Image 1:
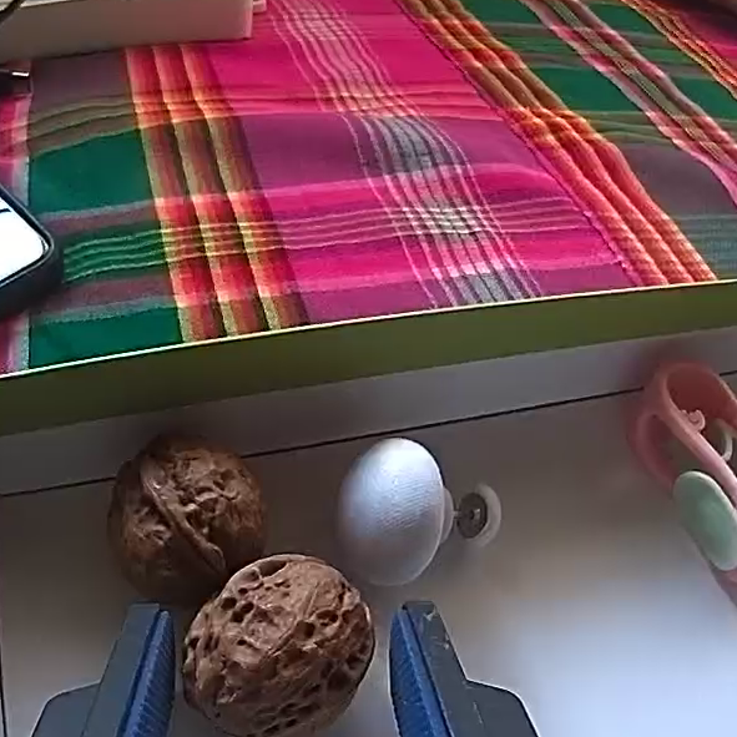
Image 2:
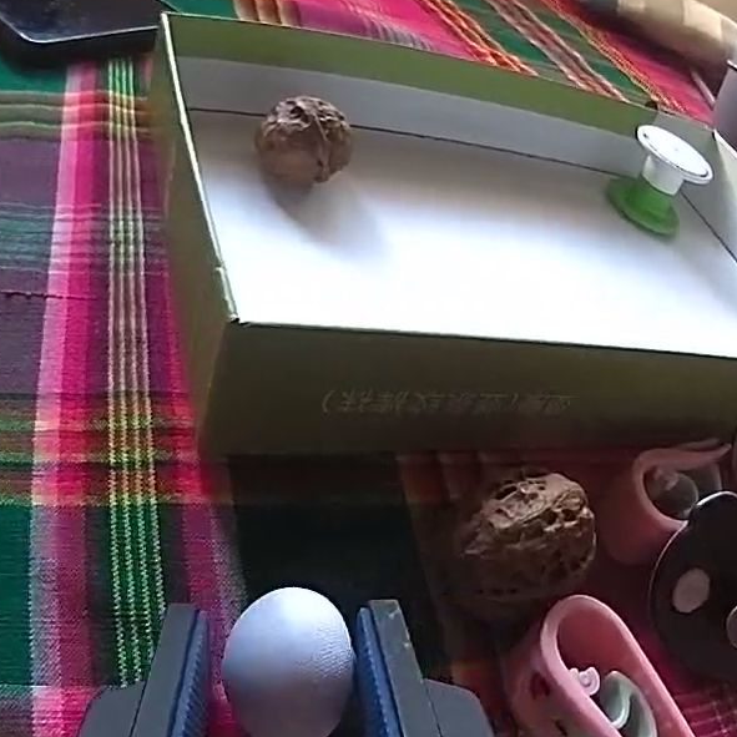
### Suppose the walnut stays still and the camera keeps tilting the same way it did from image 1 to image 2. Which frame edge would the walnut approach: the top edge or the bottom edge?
the top edge

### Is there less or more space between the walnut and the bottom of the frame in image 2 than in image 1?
more

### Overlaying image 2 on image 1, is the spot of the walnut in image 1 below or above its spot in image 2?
below

